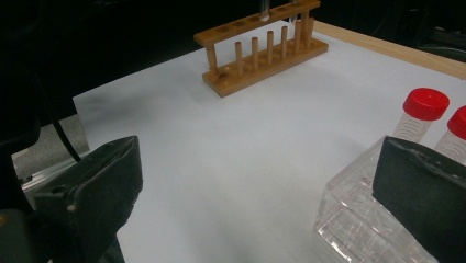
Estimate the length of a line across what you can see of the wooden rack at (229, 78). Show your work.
Real size ≈ 10.1 cm
Opposite edges: (253, 15), (272, 75)
Size in pixels = √((272 − 253)² + (75 − 15)²) = 63 px
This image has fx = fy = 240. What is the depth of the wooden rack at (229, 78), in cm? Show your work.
Distance = focal length × real size / size in pixels = 240 × 10.1 / 63 = 38.5 cm
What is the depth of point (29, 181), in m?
1.139
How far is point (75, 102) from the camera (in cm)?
42.0
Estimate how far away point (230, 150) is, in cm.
30.0
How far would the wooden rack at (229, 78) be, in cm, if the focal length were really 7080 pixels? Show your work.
Distance = focal length × real size / size in pixels = 7080 × 10.1 / 63 = 1135.0 cm
